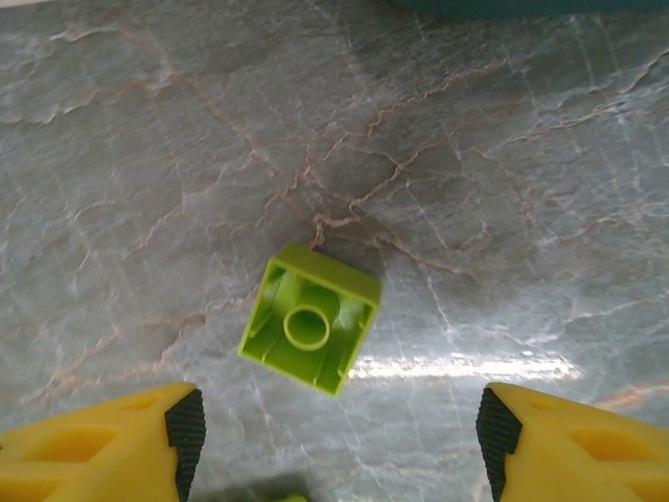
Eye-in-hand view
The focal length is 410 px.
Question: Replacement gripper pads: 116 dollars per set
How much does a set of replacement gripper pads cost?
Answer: A set costs 116 dollars.

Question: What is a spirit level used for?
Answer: It is used to check whether a surface is level or upright.

Question: Looking at this photo, what's the depth of the point at [310, 334] (centimetres)?
Answer: 11.7

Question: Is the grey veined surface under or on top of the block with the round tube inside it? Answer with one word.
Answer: Under

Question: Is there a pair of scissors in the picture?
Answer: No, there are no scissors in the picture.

Question: From the table at [502, 187], how far is the spot at [118, 288] (centimetres)?
Answer: 13.3

Question: Guess how far the spot at [73, 206] is from the lens. [centimetres]
Answer: 14.1

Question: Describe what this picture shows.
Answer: A green toy block lies with its hollow underside up on a grey veined surface, between two yellow gripper fingers with black pads.

Question: How far off is the table at [502, 187] from whoever took this picture (centimetres)?
Answer: 11.6

